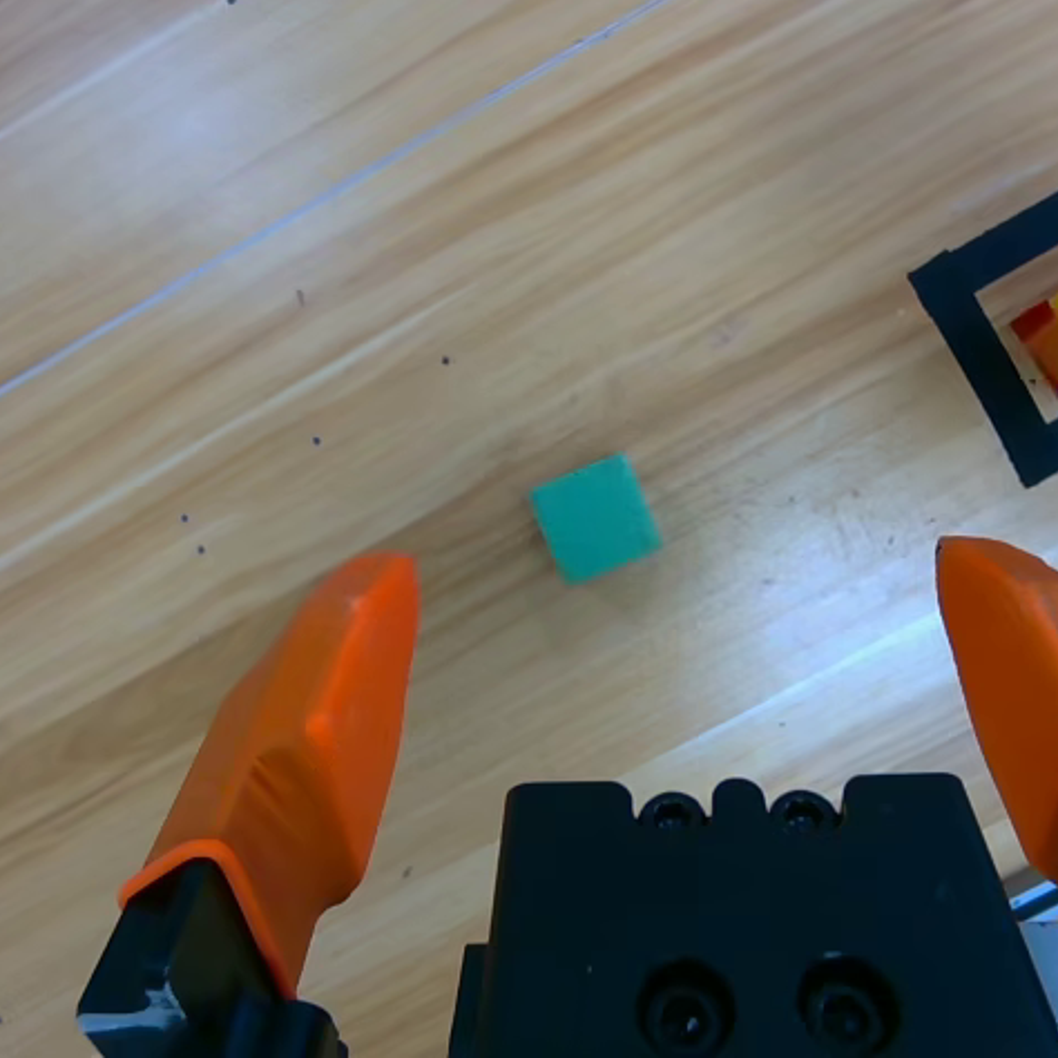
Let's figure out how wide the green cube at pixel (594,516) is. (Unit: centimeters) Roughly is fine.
4 centimeters
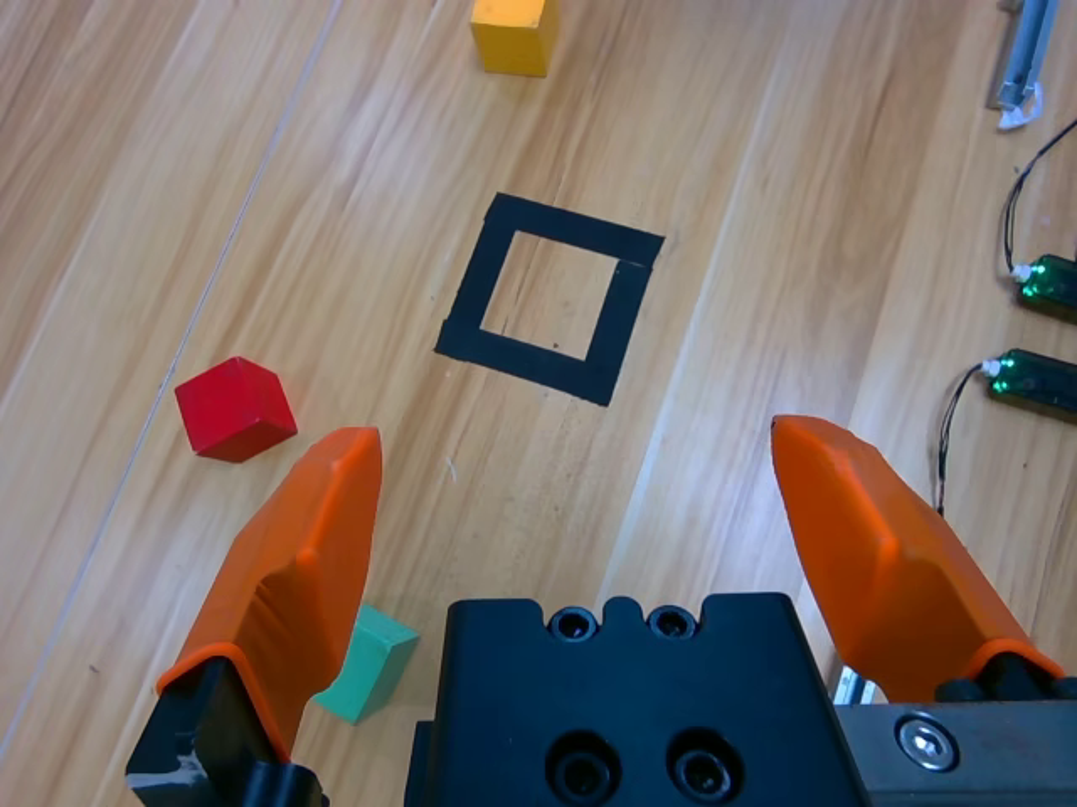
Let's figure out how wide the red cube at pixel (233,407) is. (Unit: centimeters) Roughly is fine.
6 centimeters
